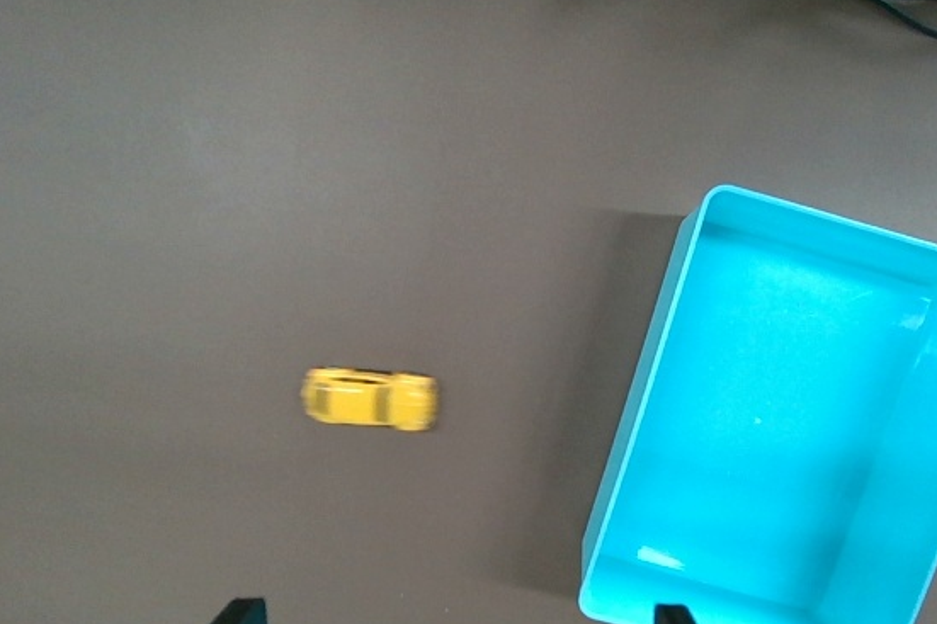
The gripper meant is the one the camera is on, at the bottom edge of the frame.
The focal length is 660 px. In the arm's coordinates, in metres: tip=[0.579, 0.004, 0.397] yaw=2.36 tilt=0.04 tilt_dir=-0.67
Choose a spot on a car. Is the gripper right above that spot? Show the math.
Car: at (371, 398)
Spot straight below the gripper: (510, 391)
Error right in the picture ~ -0.114 m
Error up in the picture ~ -0.002 m
Picture right, in the arm's axes = (cos(yaw), sin(yaw)) = (cos(2.36), sin(2.36)) = (-0.710, 0.704)
Picture up, in the arm's axes = (-sin(yaw), cos(yaw)) = (-0.704, -0.710)
Move = error right * picture right + error up * picture up = -0.114 * (-0.710, 0.704) + (-0.002) * (-0.704, -0.710) = (0.082, -0.079) m
Target = tip + move = (0.579, 0.004) + (0.082, -0.079) = (0.661, -0.075) m
Length of the move = sqrt(0.082**2 + (-0.079)**2) = 0.114 m
Lined up (within 0.02 m)? 0.114 >= 0.02, so no
